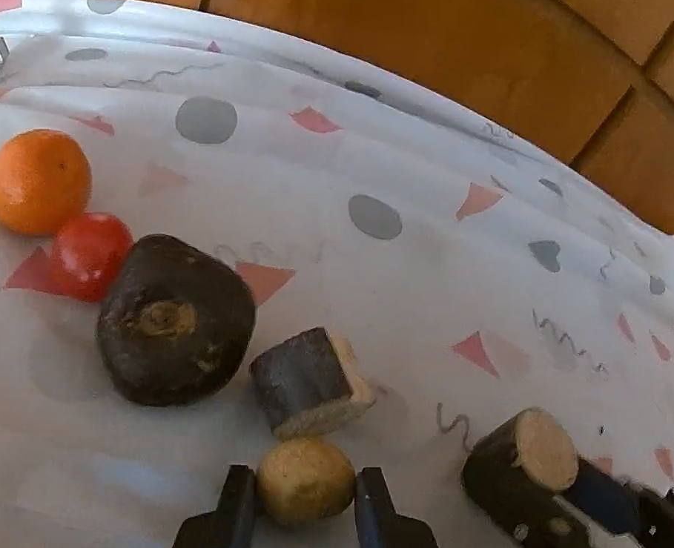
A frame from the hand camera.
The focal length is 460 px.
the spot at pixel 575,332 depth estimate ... 10.1 inches
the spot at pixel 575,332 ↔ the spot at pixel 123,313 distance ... 10.0 inches
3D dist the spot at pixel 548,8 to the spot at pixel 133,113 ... 13.7 inches
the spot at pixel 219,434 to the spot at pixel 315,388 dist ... 1.3 inches
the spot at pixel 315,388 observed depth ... 4.7 inches
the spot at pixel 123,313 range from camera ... 4.6 inches
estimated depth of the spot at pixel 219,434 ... 4.9 inches
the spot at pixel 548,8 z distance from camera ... 12.7 inches
